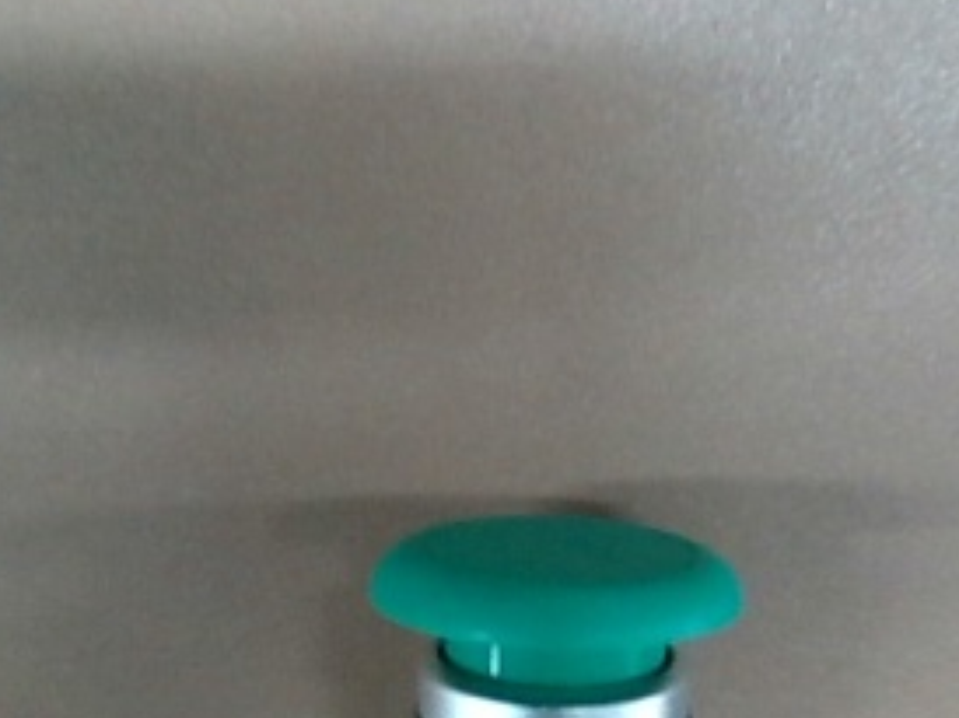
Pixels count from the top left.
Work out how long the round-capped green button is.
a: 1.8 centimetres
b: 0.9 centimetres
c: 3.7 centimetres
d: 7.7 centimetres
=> c: 3.7 centimetres
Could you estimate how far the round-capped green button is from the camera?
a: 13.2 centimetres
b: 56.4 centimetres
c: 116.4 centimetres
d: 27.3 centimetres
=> a: 13.2 centimetres
